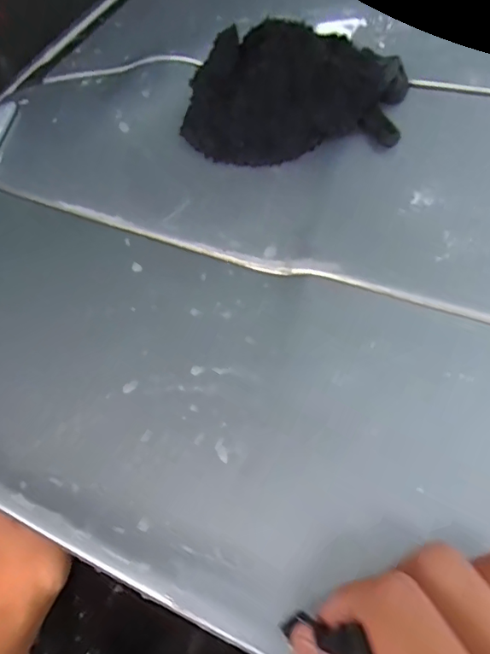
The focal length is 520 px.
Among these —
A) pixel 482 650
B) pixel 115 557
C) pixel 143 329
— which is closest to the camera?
pixel 482 650

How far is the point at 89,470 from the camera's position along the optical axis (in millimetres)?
260

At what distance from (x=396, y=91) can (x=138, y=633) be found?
425 millimetres

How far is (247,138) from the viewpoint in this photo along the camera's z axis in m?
0.345

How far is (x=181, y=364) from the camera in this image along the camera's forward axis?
0.934 ft

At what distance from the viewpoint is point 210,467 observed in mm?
253

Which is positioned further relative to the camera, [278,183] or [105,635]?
[105,635]

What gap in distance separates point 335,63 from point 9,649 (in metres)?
0.435

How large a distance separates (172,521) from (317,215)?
0.635 ft

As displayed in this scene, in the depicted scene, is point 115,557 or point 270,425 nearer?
point 115,557

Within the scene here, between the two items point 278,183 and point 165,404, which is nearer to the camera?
point 165,404

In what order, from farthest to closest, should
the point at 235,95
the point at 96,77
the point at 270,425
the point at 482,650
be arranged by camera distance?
the point at 96,77 → the point at 235,95 → the point at 270,425 → the point at 482,650

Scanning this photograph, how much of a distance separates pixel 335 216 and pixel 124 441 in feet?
0.590

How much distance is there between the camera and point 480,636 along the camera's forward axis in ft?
0.519

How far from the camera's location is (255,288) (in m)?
0.308

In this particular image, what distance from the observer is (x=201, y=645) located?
0.358 metres

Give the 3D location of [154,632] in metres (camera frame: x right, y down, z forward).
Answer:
(-0.065, 0.218, 0.375)

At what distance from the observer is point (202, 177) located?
0.361 metres

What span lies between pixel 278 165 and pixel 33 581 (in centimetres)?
33.3

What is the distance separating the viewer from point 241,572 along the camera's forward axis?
225 mm

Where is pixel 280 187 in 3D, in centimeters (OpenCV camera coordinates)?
(2.3, -9.0, 34.0)

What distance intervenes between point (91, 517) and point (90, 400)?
0.062 metres

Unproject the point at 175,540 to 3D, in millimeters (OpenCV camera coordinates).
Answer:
(-31, 96, 236)
